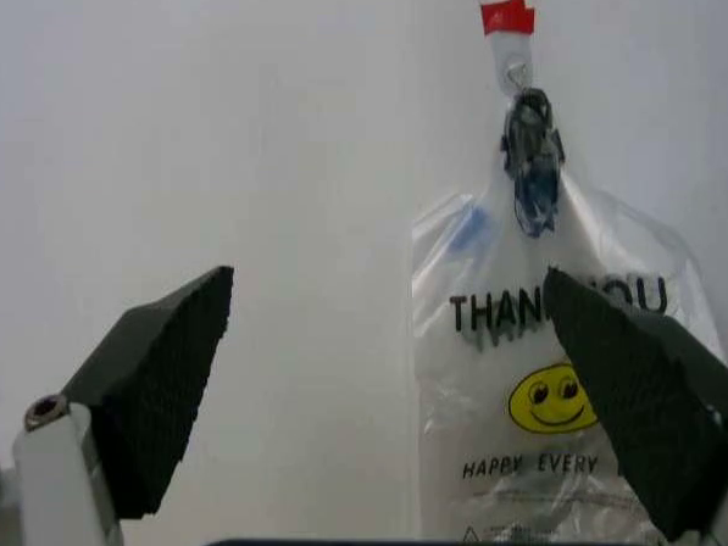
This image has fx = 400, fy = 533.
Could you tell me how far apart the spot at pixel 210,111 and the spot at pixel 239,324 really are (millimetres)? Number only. 176
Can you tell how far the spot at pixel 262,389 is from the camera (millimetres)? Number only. 442
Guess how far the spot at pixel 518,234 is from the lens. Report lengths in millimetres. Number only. 442
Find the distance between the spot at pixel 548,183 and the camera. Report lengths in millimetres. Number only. 425
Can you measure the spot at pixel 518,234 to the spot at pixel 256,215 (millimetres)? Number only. 290
